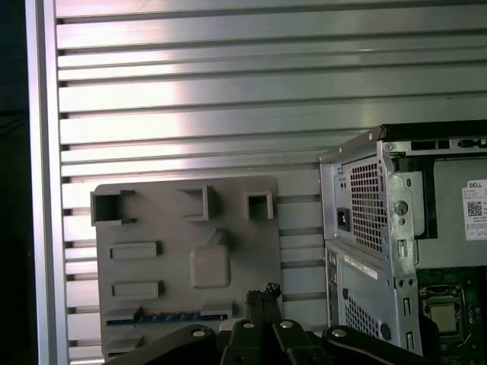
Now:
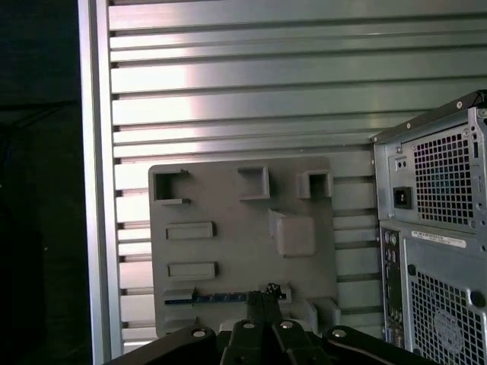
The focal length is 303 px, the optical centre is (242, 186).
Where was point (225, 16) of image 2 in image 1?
[173, 35]
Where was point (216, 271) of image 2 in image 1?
[160, 290]
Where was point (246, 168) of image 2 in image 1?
[186, 190]
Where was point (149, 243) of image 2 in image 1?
[96, 262]
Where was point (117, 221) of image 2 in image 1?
[65, 240]
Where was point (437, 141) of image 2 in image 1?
[365, 167]
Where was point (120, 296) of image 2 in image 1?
[67, 315]
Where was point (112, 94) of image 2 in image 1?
[60, 113]
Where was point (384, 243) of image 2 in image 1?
[329, 264]
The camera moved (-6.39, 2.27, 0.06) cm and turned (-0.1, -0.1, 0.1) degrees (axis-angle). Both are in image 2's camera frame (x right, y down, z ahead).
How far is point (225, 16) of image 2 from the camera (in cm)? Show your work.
In image 1: (173, 35)
Lens distortion: small
Corrected for the turn = (173, 35) rotated by (0.1, 0.1, -0.1) degrees = (173, 35)
Disparity in x = 173 - 225 = -52 px
Pixels from centre = 173 - 242 = -69 px
Depth = (focal length * move right - pixels from centre * move ahead) / disparity = (303 * (-6.39) - (-69) * 0.06) / (-52) = (-1936.17 - (-4.14)) / (-52) = -1932.03 / (-52) = 37.2 cm
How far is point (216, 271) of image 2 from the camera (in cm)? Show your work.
In image 1: (160, 290)
Lens distortion: small
Corrected for the turn = (160, 290) rotated by (0.1, 0.1, -0.1) degrees = (161, 290)
Disparity in x = 161 - 216 = -55 px
Pixels from centre = 161 - 242 = -81 px
Depth = (focal length * move right - pixels from centre * move ahead) / disparity = (303 * (-6.39) - (-81) * 0.06) / (-55) = (-1936.17 - (-4.86)) / (-55) = -1931.31 / (-55) = 35.1 cm
